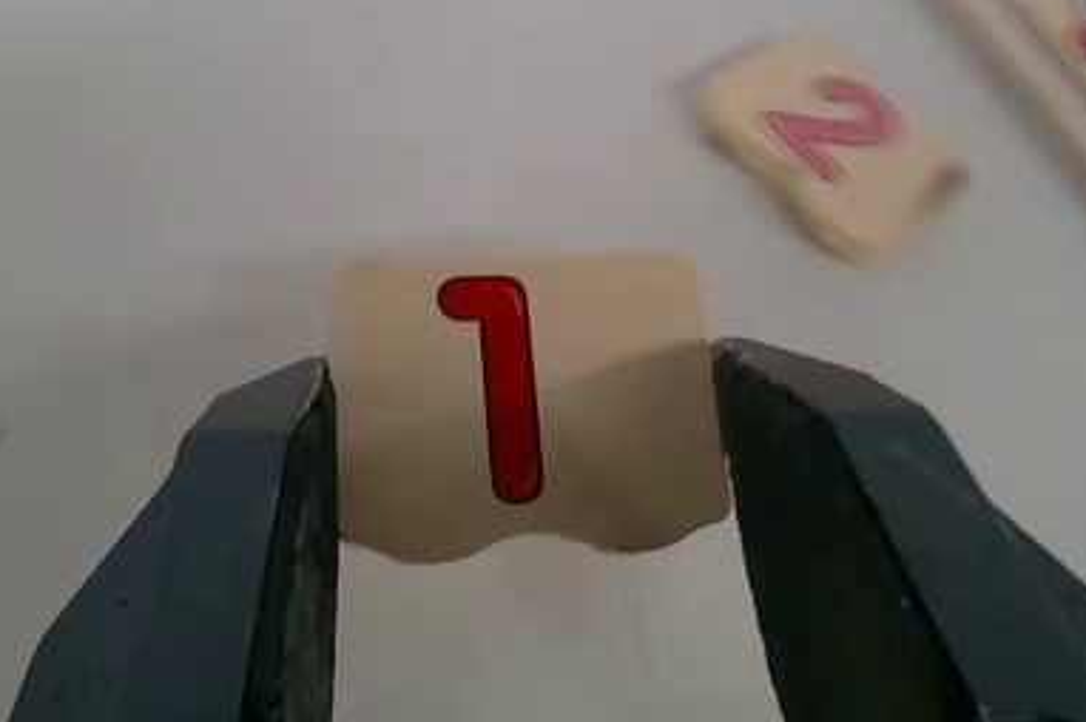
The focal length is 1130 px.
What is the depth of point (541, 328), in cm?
10.3
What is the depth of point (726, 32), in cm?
17.3
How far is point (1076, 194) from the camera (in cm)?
16.8
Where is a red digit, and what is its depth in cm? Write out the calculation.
Position in the image: (490, 299)
Edge pixels: (476, 278), (539, 496)
Span in the image = √((539 − 476)² + (496 − 278)²) = 227 px
Real span ≈ 2.0 cm
Depth = focal length × real span ÷ span in the image = 1130 × 2.0 ÷ 227 = 10.0 cm
